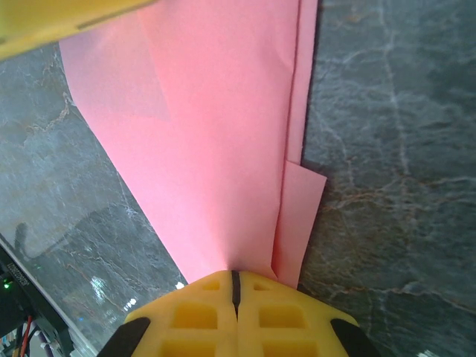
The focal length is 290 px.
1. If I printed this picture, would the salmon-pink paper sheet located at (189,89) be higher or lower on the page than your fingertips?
In the picture, the salmon-pink paper sheet located at (189,89) appears higher than the fingertips.
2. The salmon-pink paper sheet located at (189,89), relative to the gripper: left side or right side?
I'm going with left.
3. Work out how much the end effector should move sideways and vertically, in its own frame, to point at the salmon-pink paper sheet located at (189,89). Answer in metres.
Go 0.014 m to the left and 0.060 m up.
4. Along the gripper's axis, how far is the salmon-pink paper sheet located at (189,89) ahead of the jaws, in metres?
It's 0.009 m.
